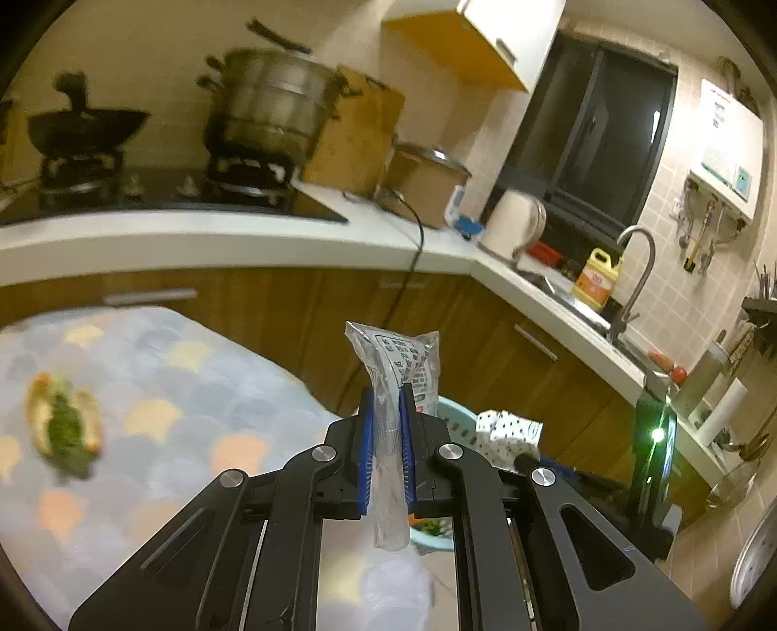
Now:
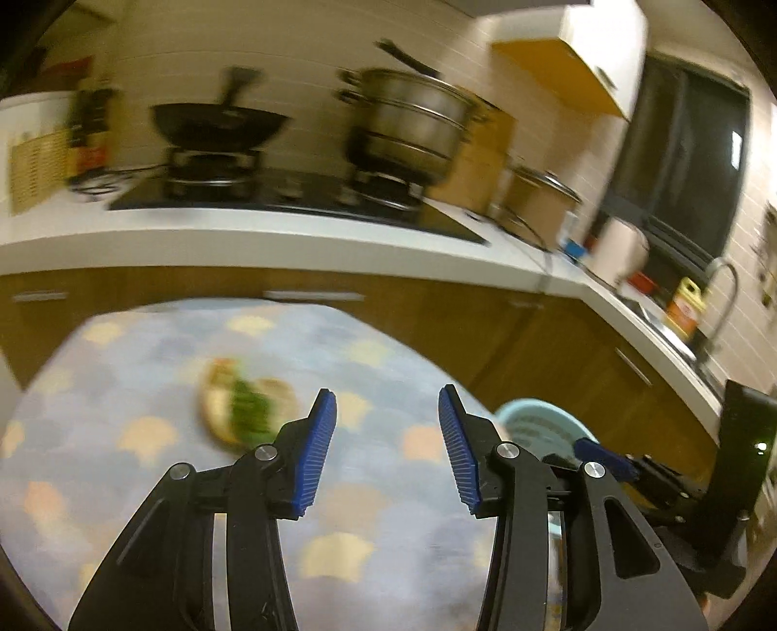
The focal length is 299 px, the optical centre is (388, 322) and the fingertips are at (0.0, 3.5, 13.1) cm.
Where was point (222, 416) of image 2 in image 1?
[42, 432]
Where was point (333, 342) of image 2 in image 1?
[158, 346]
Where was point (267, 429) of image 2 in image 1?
[77, 443]
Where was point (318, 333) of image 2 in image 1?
[143, 338]
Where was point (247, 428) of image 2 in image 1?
[62, 442]
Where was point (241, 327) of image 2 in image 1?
[75, 338]
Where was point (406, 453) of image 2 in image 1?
[214, 465]
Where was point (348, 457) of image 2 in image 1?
[152, 472]
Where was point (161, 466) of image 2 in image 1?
out of view
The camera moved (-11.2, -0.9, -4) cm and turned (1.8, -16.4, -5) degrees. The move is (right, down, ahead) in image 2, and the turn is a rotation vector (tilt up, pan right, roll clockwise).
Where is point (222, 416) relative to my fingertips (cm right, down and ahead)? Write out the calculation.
Same point in image 1: (42, 432)
Lens distortion: too large to triangulate
Estimated depth ≈ 21.0 cm
Right of the camera ≈ -13.6 cm
Down from the camera ≈ 7.8 cm
Offset = (right, down, depth) − fingertips = (-13.6, 7.8, 21.0) − (0.0, 3.5, 13.1) = (-13.6, 4.3, 7.9) cm
If I closed now, would that point be between the fingertips? no
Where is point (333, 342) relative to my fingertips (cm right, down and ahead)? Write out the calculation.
Same point in image 1: (158, 346)
Lens distortion: too large to triangulate
Estimated depth ≈ 36.4 cm
Right of the camera = (x − centre x) × depth / focal length = (333 − 388) × 36.4 / 299 = -6.7 cm
Down from the camera = (y − centre y) × depth / focal length = (342 − 322) × 36.4 / 299 = 2.4 cm
Offset = (right, down, depth) − fingertips = (-6.7, 2.4, 36.4) − (0.0, 3.5, 13.1) = (-6.7, -1.1, 23.3) cm
If I closed now, would that point be between the fingertips? no
